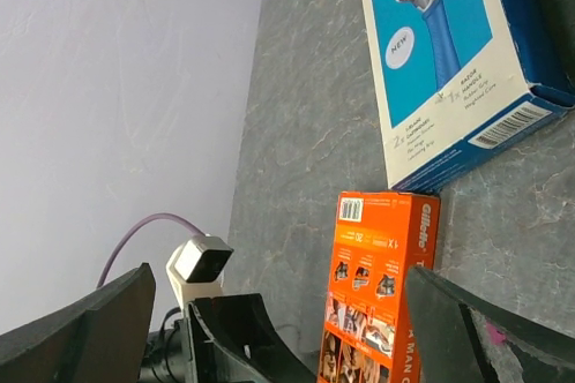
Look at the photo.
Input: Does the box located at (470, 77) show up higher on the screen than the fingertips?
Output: Yes.
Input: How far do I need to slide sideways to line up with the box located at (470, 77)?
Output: About 0.102 meters to the right.
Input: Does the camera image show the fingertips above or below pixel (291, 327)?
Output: The fingertips appear above pixel (291, 327) in the camera image.
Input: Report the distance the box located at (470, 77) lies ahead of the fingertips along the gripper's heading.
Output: Close to 0.130 meters.
